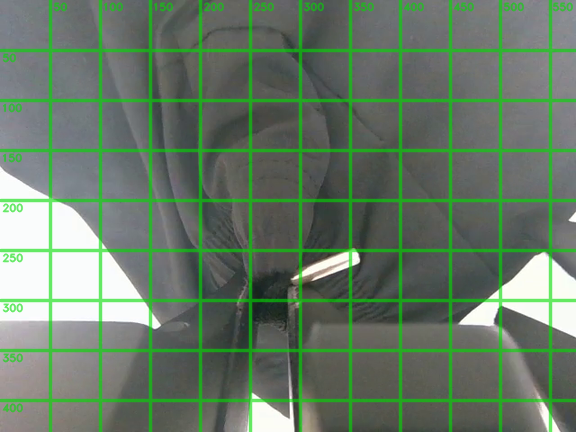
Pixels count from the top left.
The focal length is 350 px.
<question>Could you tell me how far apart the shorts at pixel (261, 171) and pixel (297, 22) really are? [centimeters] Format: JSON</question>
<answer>{"value_cm": 6.0}</answer>
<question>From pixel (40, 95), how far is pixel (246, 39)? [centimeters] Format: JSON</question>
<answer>{"value_cm": 9.0}</answer>
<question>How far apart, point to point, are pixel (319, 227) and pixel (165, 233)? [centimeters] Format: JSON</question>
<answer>{"value_cm": 7.5}</answer>
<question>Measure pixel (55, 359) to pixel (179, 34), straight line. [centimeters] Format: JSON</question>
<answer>{"value_cm": 13.8}</answer>
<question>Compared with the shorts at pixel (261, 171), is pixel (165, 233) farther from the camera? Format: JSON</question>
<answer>{"value": true}</answer>
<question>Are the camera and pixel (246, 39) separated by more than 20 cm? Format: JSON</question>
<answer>{"value": false}</answer>
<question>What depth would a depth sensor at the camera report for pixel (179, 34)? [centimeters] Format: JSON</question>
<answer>{"value_cm": 13.8}</answer>
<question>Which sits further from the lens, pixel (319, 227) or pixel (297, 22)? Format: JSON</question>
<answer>{"value": "pixel (319, 227)"}</answer>
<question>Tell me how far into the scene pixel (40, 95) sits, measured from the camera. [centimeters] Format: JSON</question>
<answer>{"value_cm": 14.6}</answer>
